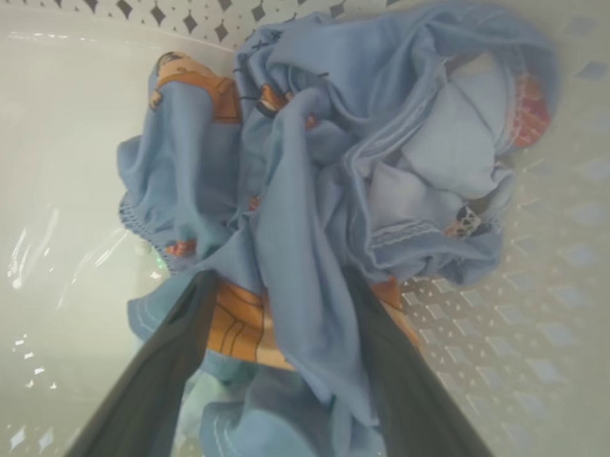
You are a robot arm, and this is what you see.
(1) Is the spot at pixel (x=110, y=21) or is the spot at pixel (x=74, y=357) the farther one from the camera?
Solution: the spot at pixel (x=74, y=357)
(2) Depth of the spot at pixel (x=43, y=163) from the viewer?
Solution: 12.3 cm
(3) Could you estimate how far the spot at pixel (x=11, y=65) is from the camera?
Solution: 10.6 cm
(4) Work out how far the spot at pixel (x=102, y=263) is from the spot at pixel (x=11, y=65).
Solution: 8.9 cm
